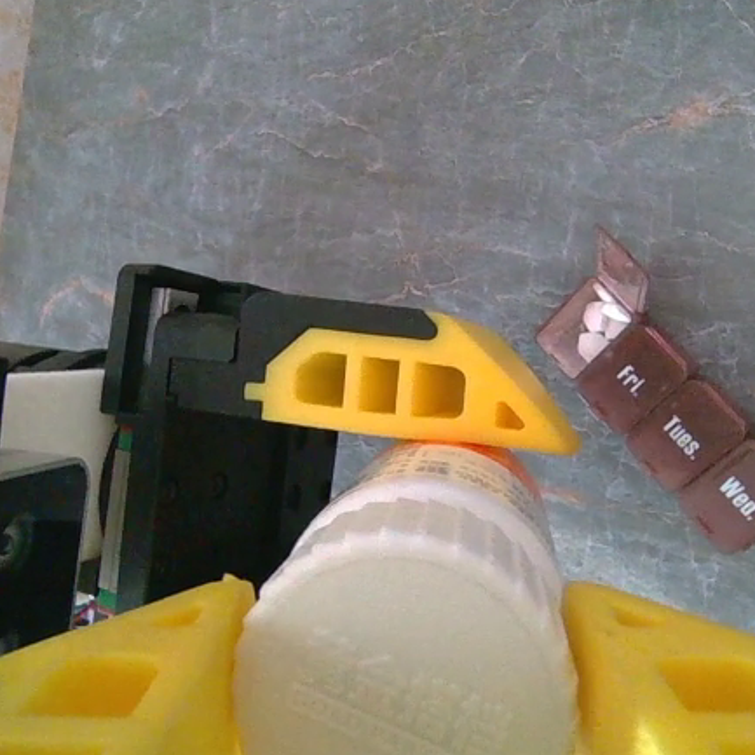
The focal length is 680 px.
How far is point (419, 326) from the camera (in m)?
0.133
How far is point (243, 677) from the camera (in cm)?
7.7
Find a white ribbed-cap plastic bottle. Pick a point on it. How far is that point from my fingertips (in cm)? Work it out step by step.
Where the fingertips would meet: pixel (410, 615), depth ≈ 9.3 cm
White ribbed-cap plastic bottle: pixel (403, 656), depth ≈ 7.4 cm
Forward = object depth - fingertip depth = 7.4 - 9.3 = -1.9 cm
Right of the fingertips ≈ -0.1 cm
Down from the fingertips ≈ -0.3 cm
Straight-line distance = sqrt(forward^2 + right^2 + down^2) = sqrt((-1.9)^2 + (-0.1)^2 + (-0.3)^2) = 1.9 cm
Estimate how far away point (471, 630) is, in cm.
7.4
